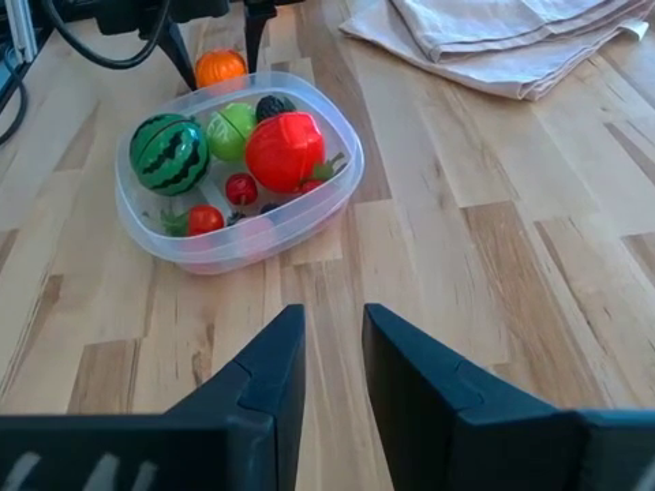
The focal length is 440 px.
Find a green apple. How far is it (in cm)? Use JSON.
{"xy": [234, 132], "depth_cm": 31.7}
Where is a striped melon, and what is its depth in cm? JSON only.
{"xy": [169, 153], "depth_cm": 29.9}
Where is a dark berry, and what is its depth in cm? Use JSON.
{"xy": [276, 107], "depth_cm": 32.3}
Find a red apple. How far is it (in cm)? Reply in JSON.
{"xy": [285, 150], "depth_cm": 29.5}
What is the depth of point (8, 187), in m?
0.398
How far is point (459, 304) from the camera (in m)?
0.263
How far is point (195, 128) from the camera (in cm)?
31.1
